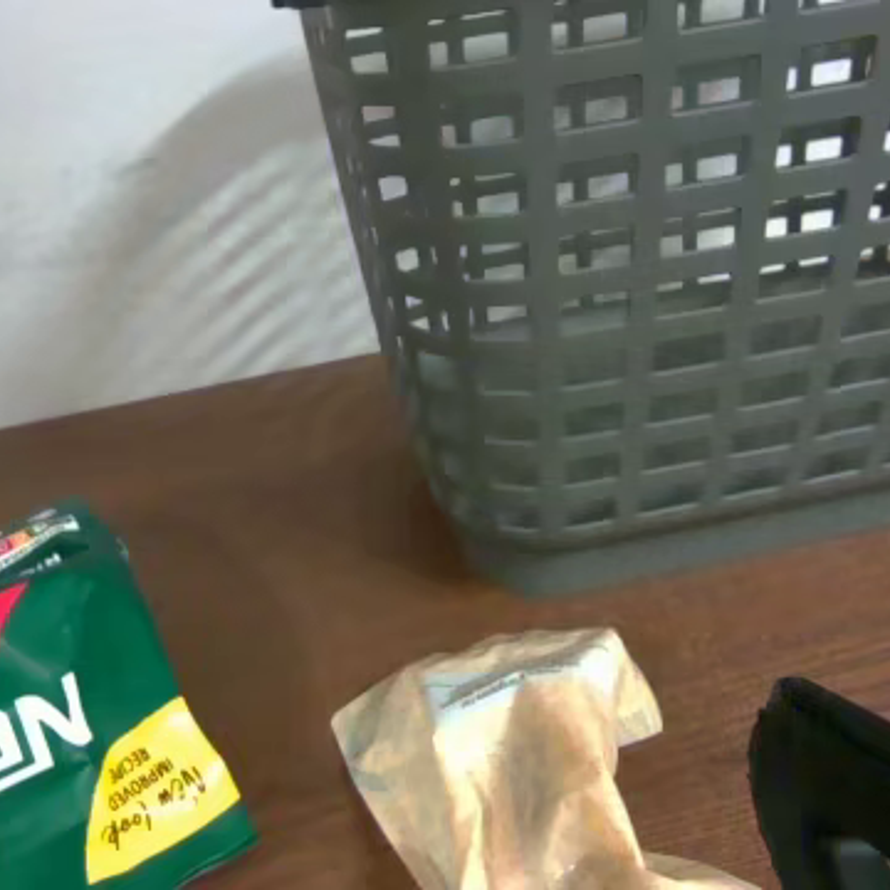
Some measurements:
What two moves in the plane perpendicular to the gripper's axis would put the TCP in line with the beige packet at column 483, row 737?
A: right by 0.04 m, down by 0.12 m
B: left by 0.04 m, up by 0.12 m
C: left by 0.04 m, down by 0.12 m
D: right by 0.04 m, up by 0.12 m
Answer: A
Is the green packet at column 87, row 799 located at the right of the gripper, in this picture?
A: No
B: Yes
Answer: A
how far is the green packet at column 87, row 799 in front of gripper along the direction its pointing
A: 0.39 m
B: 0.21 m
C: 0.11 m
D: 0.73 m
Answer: C
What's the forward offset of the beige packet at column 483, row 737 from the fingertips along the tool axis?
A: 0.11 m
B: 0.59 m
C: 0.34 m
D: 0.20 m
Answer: A
